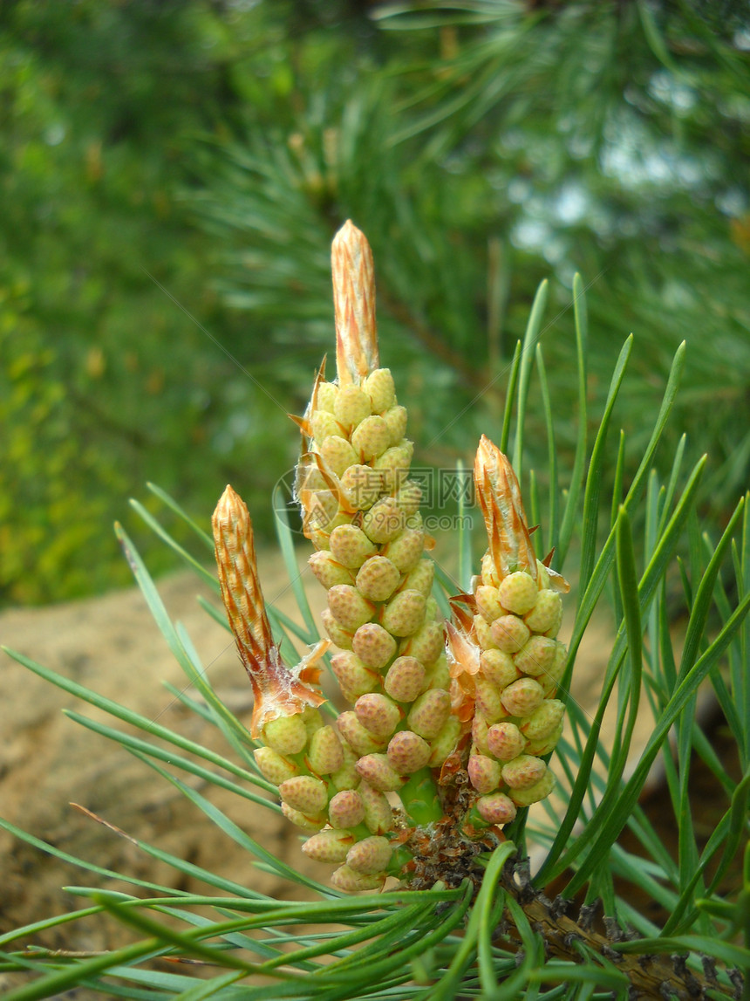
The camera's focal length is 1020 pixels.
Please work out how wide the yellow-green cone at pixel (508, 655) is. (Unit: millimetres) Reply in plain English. Probably around 12 mm.
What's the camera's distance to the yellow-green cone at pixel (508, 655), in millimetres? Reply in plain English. About 110 mm.
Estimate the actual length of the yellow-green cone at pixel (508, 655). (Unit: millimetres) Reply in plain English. Roughly 41 mm at its longest.
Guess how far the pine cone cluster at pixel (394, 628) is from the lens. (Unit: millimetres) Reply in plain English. Around 112 mm.
